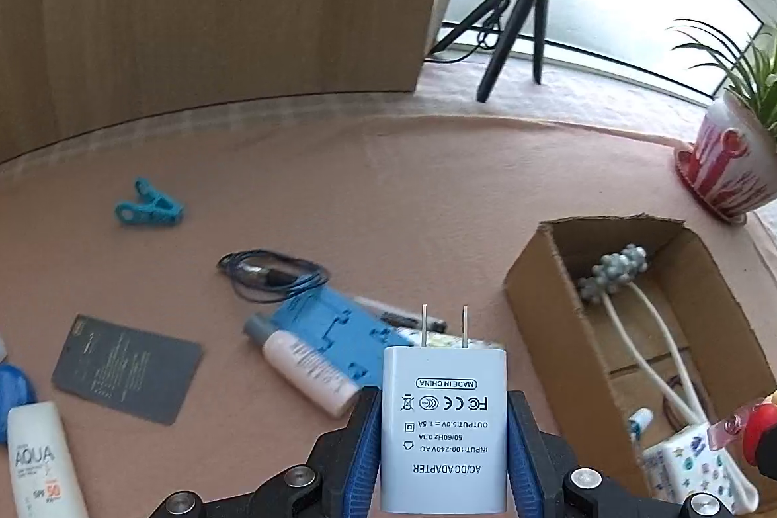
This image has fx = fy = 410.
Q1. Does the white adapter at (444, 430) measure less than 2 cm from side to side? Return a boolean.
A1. False

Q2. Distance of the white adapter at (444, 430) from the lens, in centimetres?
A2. 10.1

